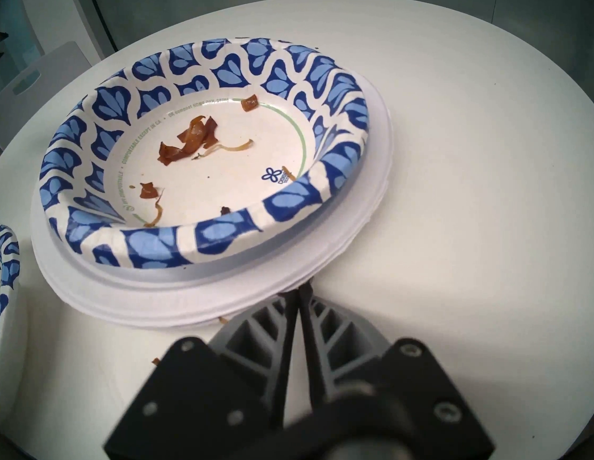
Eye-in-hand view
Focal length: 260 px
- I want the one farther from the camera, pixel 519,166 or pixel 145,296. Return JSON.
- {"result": "pixel 519,166"}
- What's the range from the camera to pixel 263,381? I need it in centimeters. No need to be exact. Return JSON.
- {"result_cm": 6}
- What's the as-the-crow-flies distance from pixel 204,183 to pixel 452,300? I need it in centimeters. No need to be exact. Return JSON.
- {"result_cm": 16}
